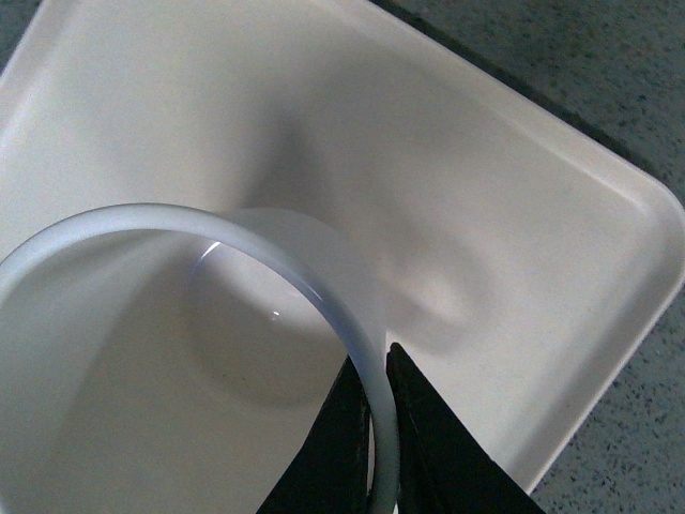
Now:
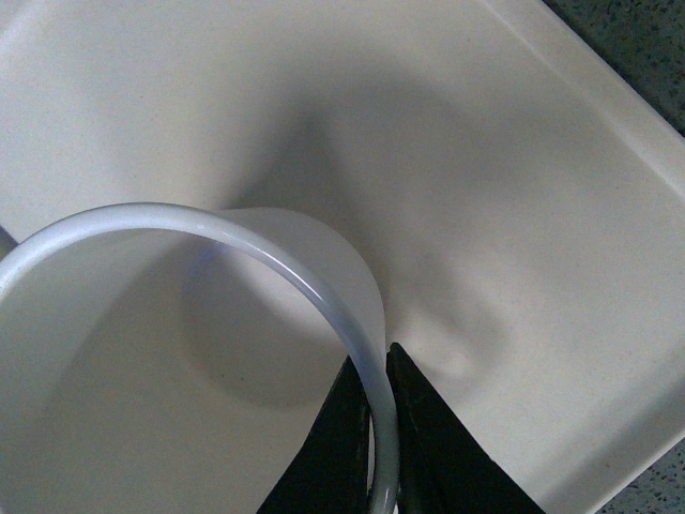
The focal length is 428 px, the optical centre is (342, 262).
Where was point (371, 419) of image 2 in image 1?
on the gripper
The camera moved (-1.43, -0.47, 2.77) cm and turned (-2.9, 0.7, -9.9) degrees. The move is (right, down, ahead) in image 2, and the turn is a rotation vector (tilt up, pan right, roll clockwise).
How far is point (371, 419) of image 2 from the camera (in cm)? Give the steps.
Match in image 1: it moves with the camera, so can't triangulate
Depth by eye ~ 7.7 cm
